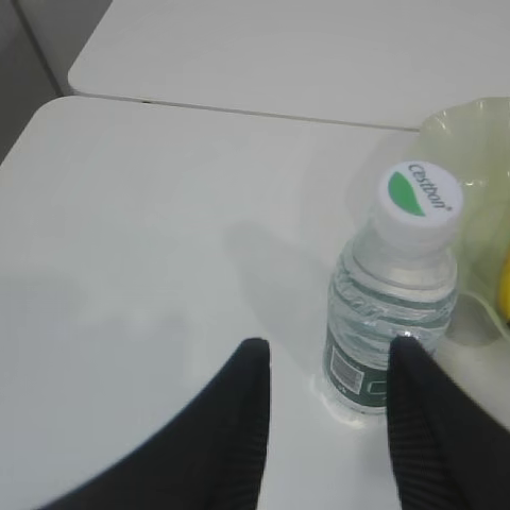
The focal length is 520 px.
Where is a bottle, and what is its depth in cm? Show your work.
Pixel: (393, 284)
Opposite edges: (335, 266), (452, 307)
Size in the image = √((452 - 335)² + (307 - 266)²) = 124 px
True size ≈ 5.5 cm
Distance from the camera = focal length × true size / size in the image = 520 × 5.5 / 124 = 23.1 cm
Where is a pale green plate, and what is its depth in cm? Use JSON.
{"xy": [499, 143], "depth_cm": 41.9}
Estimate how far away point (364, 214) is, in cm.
41.2
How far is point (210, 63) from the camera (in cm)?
51.9
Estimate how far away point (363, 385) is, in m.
0.267
